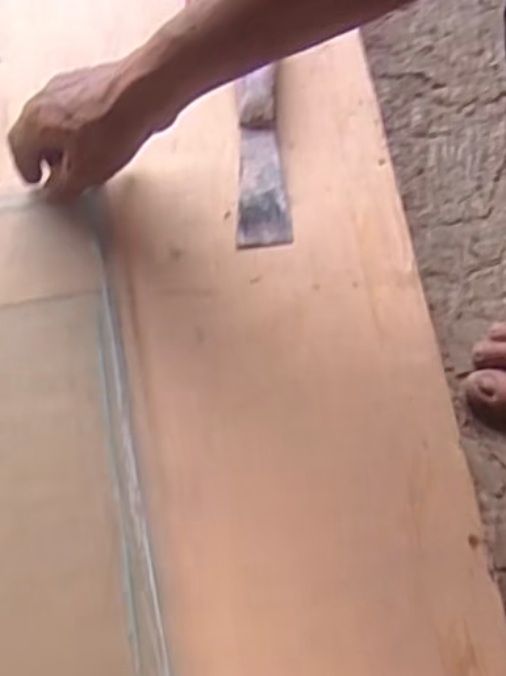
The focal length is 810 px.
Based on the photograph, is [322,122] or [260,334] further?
[322,122]

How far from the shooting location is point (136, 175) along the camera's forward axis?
609 mm

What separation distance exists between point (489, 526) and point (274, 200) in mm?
273

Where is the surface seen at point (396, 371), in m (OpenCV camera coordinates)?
(0.096, 0.023, 0.553)

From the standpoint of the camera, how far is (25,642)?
0.483 metres

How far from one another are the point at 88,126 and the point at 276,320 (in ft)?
0.597

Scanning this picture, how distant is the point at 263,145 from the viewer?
617 mm

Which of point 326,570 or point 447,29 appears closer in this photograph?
point 326,570

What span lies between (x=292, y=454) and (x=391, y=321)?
117mm

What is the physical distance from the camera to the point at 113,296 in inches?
22.57

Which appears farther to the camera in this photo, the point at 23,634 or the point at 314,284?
the point at 314,284

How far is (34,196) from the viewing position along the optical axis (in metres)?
0.603

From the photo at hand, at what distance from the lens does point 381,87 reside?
711 millimetres

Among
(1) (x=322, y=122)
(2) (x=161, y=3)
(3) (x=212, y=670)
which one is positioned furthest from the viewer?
(2) (x=161, y=3)

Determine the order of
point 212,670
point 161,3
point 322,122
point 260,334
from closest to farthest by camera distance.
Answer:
point 212,670 < point 260,334 < point 322,122 < point 161,3

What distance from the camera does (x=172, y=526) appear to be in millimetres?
506

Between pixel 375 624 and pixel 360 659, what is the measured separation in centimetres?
2.2

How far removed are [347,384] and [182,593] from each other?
0.573 ft

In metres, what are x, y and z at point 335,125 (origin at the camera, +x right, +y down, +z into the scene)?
(0.063, -0.165, 0.634)

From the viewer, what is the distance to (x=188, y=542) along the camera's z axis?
19.82 inches

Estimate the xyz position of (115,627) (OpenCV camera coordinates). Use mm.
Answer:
(-84, 175, 487)

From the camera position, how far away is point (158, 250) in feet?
1.943

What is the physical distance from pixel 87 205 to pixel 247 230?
12.3cm
